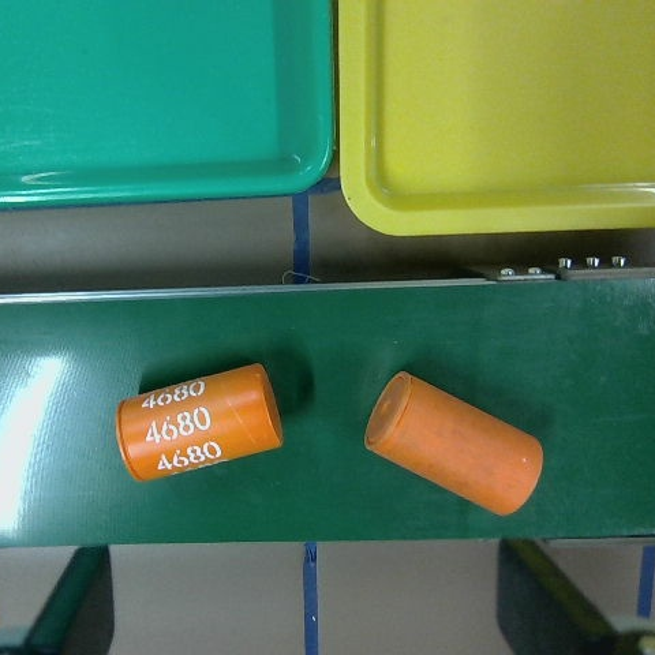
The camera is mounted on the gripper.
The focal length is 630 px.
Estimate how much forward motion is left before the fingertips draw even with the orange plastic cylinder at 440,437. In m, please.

Around 0.160 m

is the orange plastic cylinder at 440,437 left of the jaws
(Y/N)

N

